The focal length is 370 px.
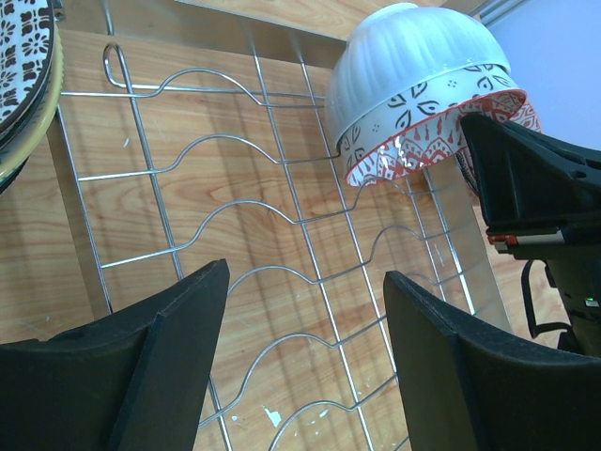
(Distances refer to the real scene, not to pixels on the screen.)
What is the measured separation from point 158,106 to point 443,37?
0.17 m

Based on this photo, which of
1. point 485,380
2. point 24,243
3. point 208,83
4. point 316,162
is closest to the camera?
point 485,380

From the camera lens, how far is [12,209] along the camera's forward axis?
0.17m

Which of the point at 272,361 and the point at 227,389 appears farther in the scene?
the point at 272,361

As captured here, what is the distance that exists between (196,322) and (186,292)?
0.01 meters

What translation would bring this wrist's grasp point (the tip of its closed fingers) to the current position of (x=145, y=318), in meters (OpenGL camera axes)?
(-0.038, -0.003, 0.062)

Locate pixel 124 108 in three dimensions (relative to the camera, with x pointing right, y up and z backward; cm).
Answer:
(-10.9, 7.2, -21.9)

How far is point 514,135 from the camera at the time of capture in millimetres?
238

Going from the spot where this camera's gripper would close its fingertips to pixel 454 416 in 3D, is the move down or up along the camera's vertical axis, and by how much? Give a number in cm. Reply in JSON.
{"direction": "down", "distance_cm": 2.1}

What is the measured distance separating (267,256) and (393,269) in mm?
141

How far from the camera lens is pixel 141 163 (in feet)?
0.71

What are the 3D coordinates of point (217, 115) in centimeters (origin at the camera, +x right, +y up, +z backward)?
(-6.3, 8.1, -26.0)

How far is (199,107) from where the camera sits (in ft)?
0.83

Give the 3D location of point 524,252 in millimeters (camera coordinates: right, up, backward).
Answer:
(149, -16, -248)

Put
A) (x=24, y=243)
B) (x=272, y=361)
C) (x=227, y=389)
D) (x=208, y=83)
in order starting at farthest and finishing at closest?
(x=208, y=83)
(x=272, y=361)
(x=227, y=389)
(x=24, y=243)

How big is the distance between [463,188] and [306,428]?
226mm

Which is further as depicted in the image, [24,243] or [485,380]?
[24,243]

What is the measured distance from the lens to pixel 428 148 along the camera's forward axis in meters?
0.28

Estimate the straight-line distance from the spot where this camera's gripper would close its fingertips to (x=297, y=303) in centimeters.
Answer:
12.0

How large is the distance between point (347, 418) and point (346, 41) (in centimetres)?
26.0

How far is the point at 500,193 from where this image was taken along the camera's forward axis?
25.8 cm

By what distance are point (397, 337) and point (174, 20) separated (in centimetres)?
17.9

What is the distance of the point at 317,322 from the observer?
27.2 cm

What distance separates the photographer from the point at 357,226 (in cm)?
32.5

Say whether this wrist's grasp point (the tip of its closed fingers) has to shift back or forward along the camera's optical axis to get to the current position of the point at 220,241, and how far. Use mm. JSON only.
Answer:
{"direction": "forward", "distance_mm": 89}

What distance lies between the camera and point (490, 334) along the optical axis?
8.3 centimetres

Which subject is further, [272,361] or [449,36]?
[272,361]
